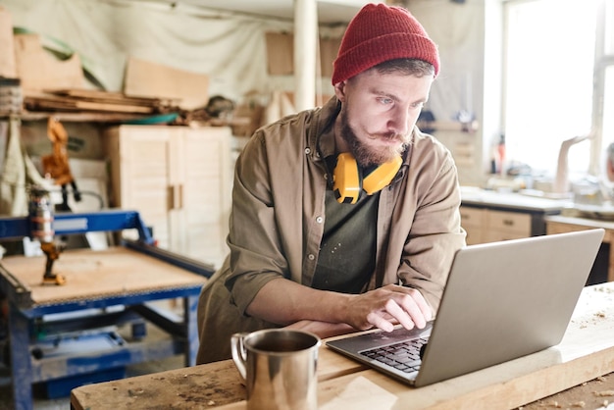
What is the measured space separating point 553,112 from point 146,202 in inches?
140

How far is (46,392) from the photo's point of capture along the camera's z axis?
10.5 ft

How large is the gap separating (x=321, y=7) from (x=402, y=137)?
4654 mm

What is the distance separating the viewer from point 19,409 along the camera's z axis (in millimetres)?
2490

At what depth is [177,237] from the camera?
17.1 ft

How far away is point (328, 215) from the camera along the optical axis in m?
1.61

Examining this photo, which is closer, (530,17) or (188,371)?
(188,371)

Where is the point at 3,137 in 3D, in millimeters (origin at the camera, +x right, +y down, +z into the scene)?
(-2457, -544, 4754)

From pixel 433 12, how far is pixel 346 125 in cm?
461

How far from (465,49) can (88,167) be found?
3.57m

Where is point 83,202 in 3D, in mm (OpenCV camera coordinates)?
(-1899, -21, 5000)

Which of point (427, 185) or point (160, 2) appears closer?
point (427, 185)

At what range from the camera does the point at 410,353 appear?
108cm

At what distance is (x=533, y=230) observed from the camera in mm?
3928

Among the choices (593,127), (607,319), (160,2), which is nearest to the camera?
(607,319)

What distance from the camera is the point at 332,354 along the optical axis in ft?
3.62

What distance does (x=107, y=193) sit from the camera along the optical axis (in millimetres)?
5172

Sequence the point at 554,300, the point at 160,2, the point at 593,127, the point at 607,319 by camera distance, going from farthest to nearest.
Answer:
the point at 160,2 > the point at 593,127 > the point at 607,319 > the point at 554,300

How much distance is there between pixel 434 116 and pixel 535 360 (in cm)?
486

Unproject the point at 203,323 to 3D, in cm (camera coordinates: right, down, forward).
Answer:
(-31, 35, 176)

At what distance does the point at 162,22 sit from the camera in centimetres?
553

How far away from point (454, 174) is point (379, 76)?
39 centimetres

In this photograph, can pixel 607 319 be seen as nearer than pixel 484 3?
Yes
